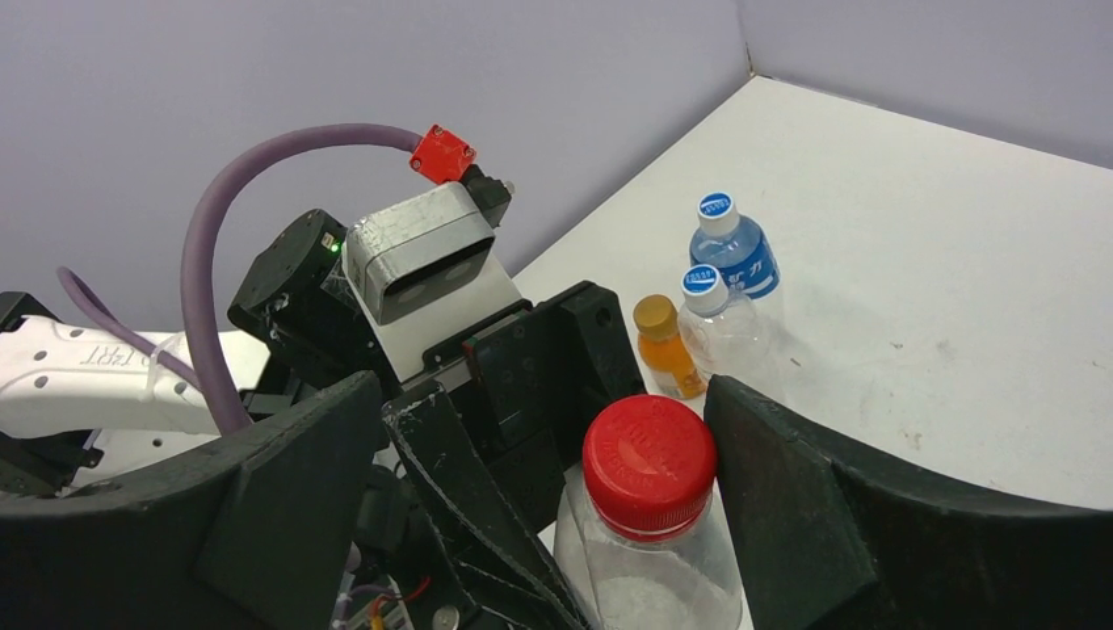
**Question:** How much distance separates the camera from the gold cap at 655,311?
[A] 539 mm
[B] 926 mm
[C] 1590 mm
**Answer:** A

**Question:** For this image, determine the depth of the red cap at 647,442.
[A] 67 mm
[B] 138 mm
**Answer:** B

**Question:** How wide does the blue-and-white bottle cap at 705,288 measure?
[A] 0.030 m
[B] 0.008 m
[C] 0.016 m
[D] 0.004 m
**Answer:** A

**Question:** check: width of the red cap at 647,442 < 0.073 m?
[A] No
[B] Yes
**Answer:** B

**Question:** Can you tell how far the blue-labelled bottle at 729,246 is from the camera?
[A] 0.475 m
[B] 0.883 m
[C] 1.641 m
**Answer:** A

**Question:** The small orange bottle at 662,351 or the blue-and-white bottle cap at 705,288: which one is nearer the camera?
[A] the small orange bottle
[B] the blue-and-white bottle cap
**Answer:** B

